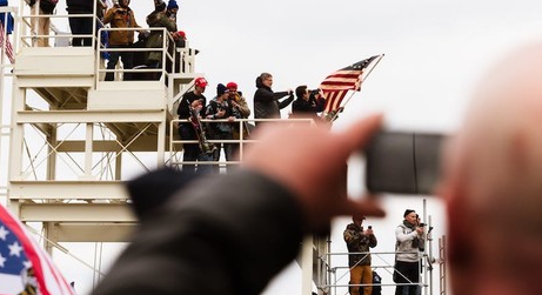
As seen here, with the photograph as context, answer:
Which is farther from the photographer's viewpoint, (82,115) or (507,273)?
(82,115)

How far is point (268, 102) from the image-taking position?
24.4 m

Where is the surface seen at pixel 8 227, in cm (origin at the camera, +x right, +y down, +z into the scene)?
(-134, 41, 710)

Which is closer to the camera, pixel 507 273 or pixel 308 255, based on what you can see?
pixel 507 273

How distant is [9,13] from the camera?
82.4ft

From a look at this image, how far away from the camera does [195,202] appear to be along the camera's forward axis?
119 cm

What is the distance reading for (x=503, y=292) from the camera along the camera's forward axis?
42.4 inches

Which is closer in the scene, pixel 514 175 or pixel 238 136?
pixel 514 175

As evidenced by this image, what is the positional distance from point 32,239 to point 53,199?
1723cm

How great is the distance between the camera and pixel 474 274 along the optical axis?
1120mm

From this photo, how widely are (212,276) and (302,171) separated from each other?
4.8 inches

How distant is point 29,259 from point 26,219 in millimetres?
17459

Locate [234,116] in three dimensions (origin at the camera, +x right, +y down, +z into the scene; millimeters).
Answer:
(-646, -542, 24595)

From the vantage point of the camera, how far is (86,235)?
25.0m

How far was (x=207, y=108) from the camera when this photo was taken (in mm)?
24736

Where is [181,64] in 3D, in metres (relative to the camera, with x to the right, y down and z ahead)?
(-1.72, -1.60, 26.61)

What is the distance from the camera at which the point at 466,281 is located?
44.9 inches

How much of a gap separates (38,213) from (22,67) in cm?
265

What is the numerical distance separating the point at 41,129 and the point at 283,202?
25.2 metres

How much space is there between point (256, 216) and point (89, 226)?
78.8ft

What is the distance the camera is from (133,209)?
135cm
